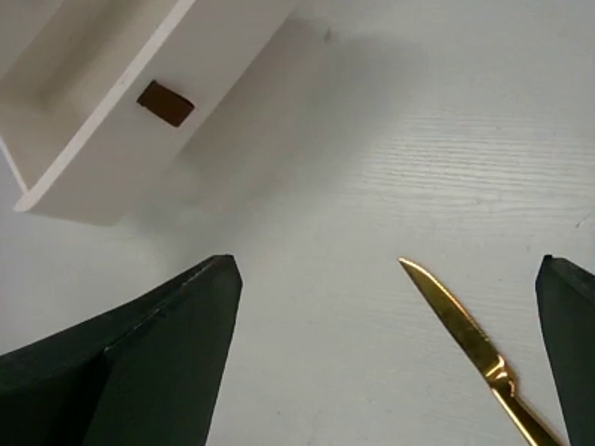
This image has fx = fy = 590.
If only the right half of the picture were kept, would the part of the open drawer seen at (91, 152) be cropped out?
yes
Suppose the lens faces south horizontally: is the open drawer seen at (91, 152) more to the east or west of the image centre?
east
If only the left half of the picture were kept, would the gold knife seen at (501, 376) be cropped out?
yes
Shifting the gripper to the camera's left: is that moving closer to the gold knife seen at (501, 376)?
no
